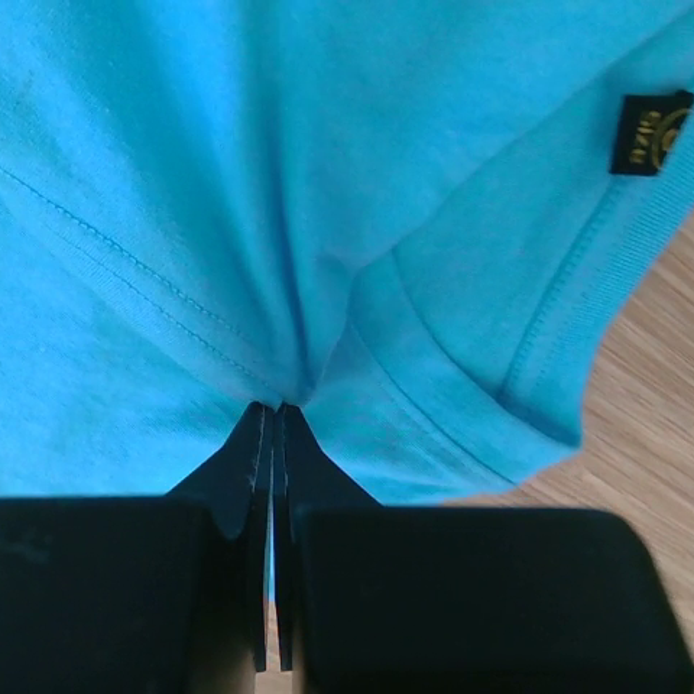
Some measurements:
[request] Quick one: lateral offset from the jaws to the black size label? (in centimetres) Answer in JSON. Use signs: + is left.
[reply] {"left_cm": -8.0}
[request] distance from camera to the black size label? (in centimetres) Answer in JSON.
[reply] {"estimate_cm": 11.7}
